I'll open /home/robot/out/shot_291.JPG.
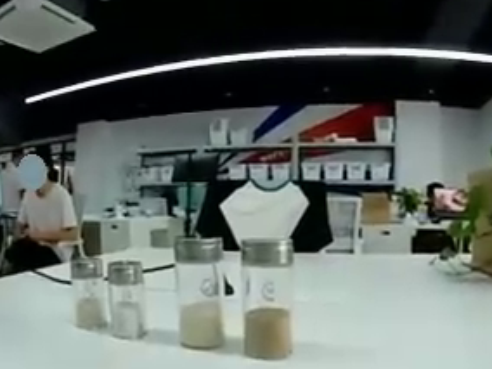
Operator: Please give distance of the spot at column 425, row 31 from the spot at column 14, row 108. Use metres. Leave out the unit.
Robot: 3.61
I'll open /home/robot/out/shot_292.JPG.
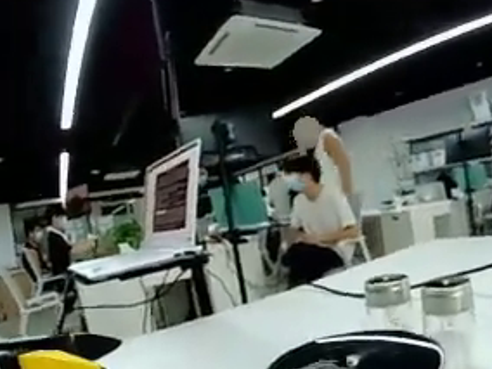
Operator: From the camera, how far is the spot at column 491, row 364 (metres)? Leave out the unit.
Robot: 0.24
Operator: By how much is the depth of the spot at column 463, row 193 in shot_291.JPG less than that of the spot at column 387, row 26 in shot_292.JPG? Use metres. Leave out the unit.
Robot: 0.51
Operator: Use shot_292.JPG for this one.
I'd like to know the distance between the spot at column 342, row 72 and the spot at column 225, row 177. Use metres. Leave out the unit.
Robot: 3.11
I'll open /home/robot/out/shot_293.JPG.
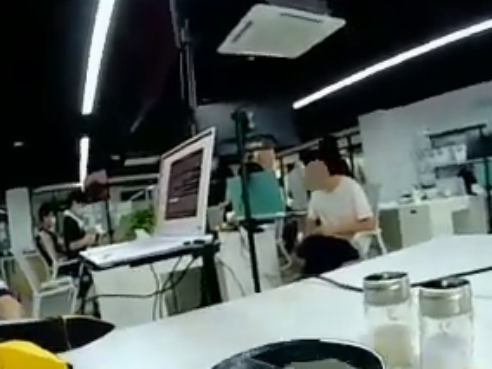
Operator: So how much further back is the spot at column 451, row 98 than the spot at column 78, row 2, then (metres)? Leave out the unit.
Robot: 2.25
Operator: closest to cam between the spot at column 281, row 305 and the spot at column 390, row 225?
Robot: spot at column 281, row 305
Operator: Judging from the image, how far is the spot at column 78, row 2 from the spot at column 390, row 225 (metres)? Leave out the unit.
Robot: 3.52
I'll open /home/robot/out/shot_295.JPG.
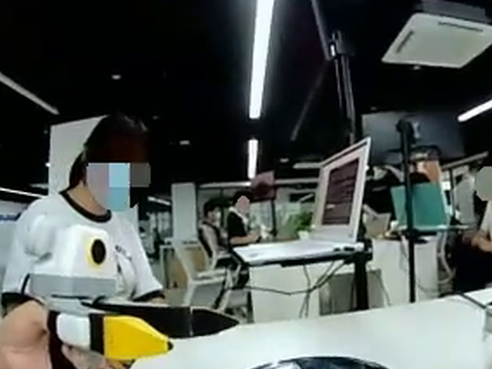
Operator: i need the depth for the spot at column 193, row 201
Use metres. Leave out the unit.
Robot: 5.27
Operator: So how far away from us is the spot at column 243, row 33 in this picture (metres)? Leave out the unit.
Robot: 3.17
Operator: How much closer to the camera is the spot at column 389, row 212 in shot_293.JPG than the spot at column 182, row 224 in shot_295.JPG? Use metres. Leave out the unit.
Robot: 1.76
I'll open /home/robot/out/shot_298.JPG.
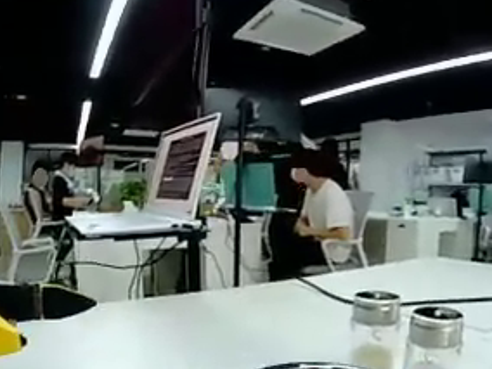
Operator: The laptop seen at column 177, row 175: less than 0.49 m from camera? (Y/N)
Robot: N
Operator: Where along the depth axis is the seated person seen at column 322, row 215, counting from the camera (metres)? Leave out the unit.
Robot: 2.36
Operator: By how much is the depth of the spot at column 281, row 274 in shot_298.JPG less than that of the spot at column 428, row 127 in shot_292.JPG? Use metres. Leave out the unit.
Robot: 2.58
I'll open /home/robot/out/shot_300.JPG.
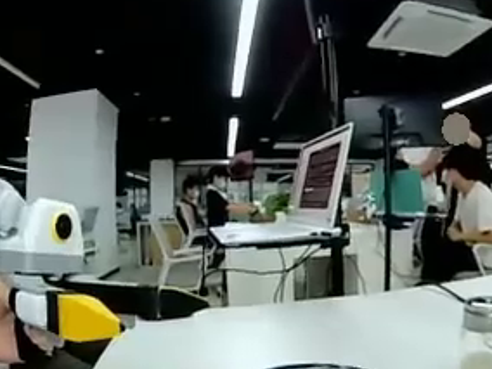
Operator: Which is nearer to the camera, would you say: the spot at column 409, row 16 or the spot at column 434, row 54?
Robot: spot at column 409, row 16
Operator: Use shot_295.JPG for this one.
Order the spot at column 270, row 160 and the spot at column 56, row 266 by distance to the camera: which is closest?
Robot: spot at column 56, row 266
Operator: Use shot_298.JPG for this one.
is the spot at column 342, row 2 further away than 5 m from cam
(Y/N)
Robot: N
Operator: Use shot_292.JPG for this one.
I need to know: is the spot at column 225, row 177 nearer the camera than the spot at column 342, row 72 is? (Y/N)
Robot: Y
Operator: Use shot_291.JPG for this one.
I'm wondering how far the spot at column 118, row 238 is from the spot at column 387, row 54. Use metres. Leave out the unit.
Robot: 3.37
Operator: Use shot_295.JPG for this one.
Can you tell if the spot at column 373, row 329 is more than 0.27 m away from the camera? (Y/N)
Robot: Y
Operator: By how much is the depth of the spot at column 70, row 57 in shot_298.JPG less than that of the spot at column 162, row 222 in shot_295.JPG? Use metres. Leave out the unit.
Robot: 1.12
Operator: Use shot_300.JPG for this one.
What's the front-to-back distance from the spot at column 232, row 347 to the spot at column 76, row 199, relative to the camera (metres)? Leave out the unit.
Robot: 3.40
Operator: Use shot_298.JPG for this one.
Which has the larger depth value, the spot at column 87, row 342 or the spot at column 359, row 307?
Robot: spot at column 87, row 342
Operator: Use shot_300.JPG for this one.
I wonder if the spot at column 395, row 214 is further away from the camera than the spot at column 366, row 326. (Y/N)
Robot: Y
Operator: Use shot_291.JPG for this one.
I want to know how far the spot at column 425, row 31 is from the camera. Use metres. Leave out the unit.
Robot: 3.18
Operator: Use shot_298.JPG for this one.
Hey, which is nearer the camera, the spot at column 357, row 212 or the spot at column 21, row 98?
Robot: spot at column 357, row 212
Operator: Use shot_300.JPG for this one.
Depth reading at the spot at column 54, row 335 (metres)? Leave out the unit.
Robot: 0.23
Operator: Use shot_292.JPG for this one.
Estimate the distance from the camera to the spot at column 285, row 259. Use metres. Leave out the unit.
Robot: 2.44
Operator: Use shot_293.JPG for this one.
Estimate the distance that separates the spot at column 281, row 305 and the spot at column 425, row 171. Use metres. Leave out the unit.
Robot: 5.09
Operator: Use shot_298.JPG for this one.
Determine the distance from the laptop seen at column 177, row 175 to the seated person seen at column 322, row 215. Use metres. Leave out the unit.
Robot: 1.62
